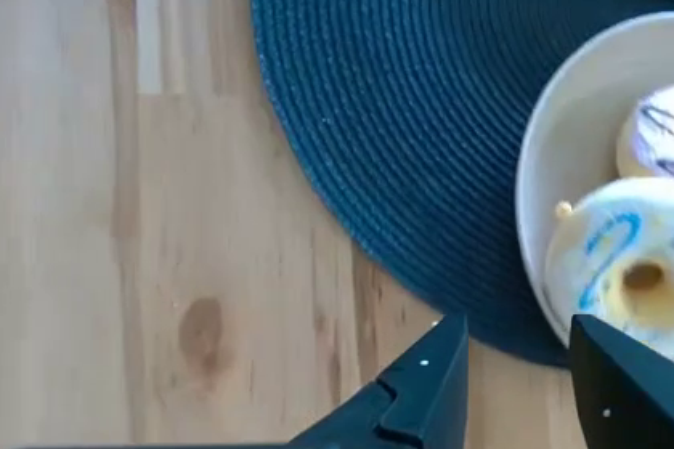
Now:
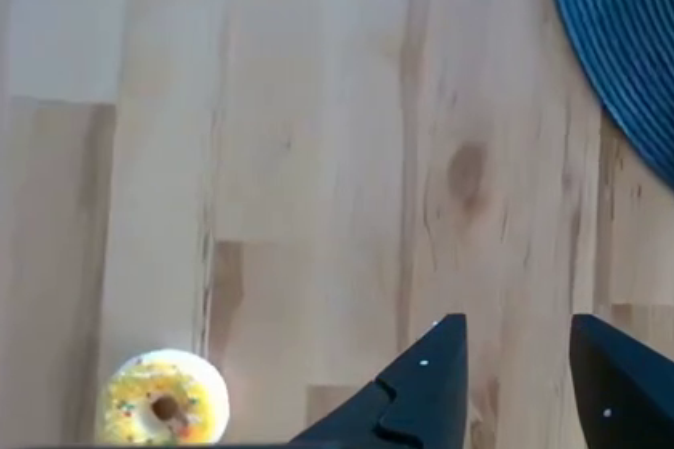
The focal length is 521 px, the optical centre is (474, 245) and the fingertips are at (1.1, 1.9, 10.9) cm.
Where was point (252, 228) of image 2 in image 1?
out of view
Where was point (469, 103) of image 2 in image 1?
[198, 256]
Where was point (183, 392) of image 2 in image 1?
out of view
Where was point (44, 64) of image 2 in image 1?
out of view
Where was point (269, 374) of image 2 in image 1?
out of view
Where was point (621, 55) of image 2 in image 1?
[364, 177]
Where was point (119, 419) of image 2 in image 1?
out of view
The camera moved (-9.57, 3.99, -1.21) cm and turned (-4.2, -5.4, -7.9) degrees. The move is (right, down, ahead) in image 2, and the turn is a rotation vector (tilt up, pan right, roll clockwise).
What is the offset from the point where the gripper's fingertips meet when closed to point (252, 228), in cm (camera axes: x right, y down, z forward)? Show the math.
In image 1: out of view, so can't triangulate
Depth by eye ≈ 23.5 cm
Right of the camera = (x - centre x) * depth / focal length = (252 - 474) * 23.5 / 521 = -10.0 cm
Down from the camera = (y - centre y) * depth / focal length = (228 - 245) * 23.5 / 521 = -0.8 cm
From the fingertips = (right, down, depth) - fingertips = (-10.0, -0.8, 23.5) - (1.1, 1.9, 10.9) = (-11.1, -2.7, 12.6) cm
Between the fingers? no
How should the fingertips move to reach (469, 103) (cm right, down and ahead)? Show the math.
In image 1: (198, 256)
Lens distortion: small
Corrected for the turn = (198, 256) rotated by (4.2, 5.4, 7.9) degrees = (261, 185)
Parallax in x = 261 - 469 = -208 px
Pixels from centre = 261 - 474 = -213 px
Depth = (focal length * move right - pixels from centre * move ahead) / parallax = (521 * (-9.57) - (-213) * (-1.21)) / (-208) = (-4985.97 - 257.73) / (-208) = -5243.7 / (-208) = 25.2 cm
Right of the camera = (x - centre x) * depth / focal length = (469 - 474) * 25.2 / 521 = -0.2 cm
Down from the camera = (y - centre y) * depth / focal length = (103 - 245) * 25.2 / 521 = -6.9 cm
From the fingertips = (right, down, depth) - fingertips = (-0.2, -6.9, 25.2) - (1.1, 1.9, 10.9) = (-1.3, -8.8, 14.3) cm
Between the fingers? no
